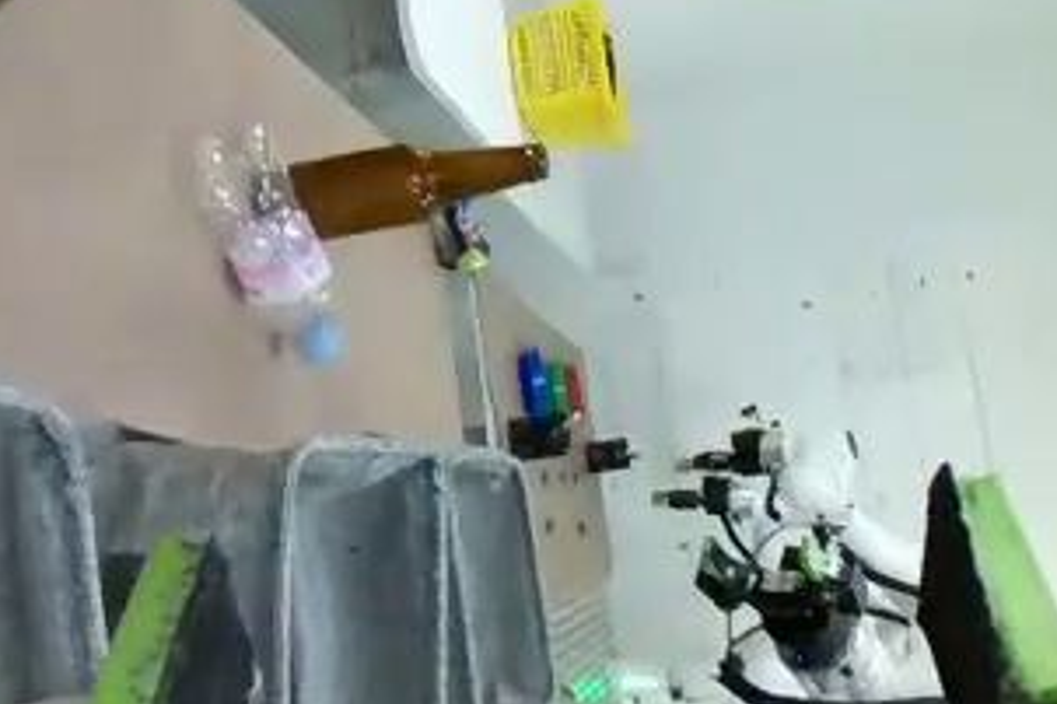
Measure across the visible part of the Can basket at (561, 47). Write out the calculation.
Physical span ≈ 28.9 cm
Opposite edges: (551, 9), (581, 146)
Apparent span = √((581 - 551)² + (146 - 9)²) = 140 px
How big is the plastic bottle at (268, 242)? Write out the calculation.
Physical span ≈ 15.7 cm
Opposite edges: (220, 141), (326, 363)
Apparent span = √((326 - 220)² + (363 - 141)²) = 246 px
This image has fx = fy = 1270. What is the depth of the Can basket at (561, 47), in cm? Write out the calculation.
Distance = focal length × physical span / apparent span = 1270 × 28.9 / 140 = 262.2 cm
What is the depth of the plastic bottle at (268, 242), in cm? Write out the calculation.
Distance = focal length × physical span / apparent span = 1270 × 15.7 / 246 = 81.1 cm
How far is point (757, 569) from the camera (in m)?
1.103
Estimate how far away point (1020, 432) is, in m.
3.301
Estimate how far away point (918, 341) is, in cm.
343.4
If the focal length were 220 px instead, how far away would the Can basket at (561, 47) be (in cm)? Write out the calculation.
Distance = focal length × physical span / apparent span = 220 × 28.9 / 140 = 45.4 cm
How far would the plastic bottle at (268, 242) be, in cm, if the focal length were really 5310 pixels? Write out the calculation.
Distance = focal length × physical span / apparent span = 5310 × 15.7 / 246 = 338.9 cm
